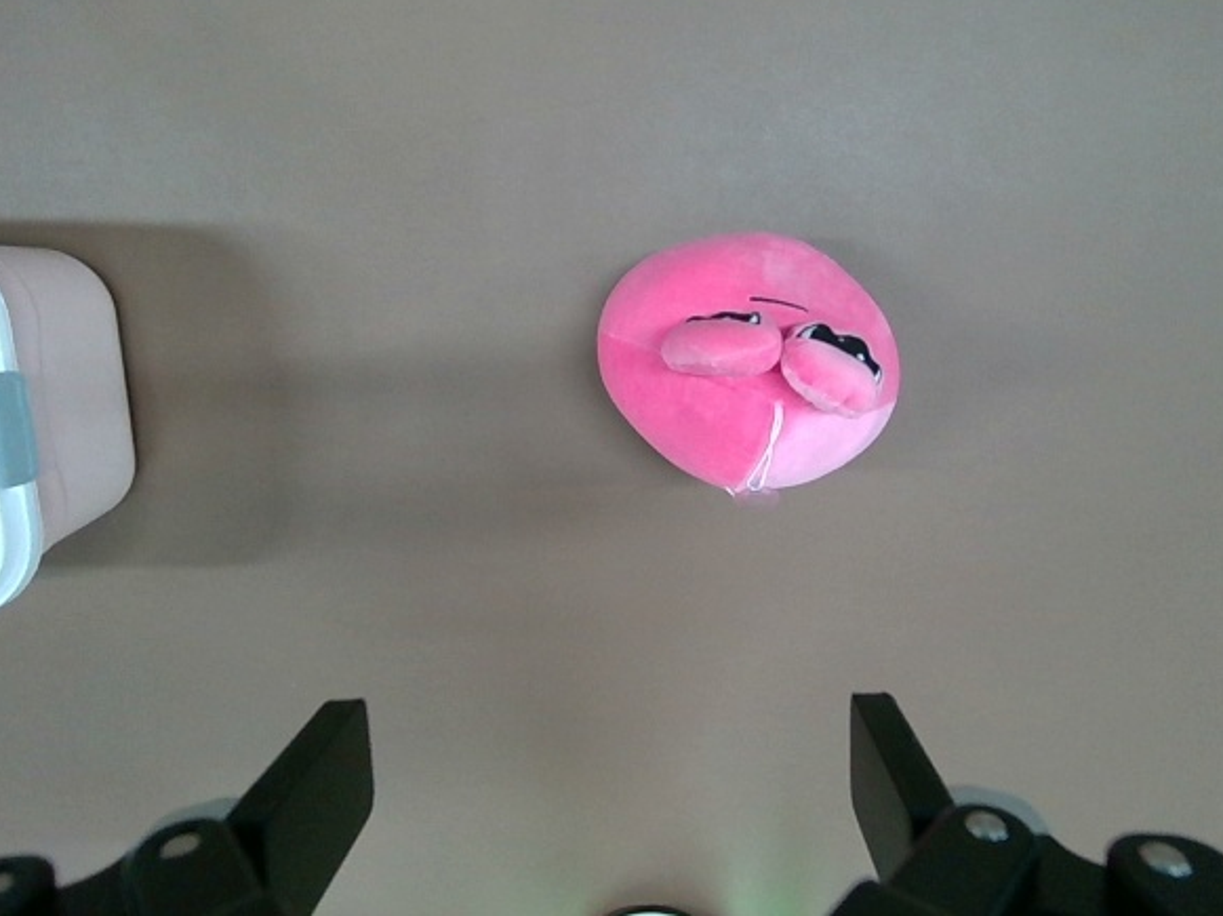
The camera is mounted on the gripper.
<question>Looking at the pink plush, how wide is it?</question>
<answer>about 6.6 in</answer>
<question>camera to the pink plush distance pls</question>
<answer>about 15.9 in</answer>
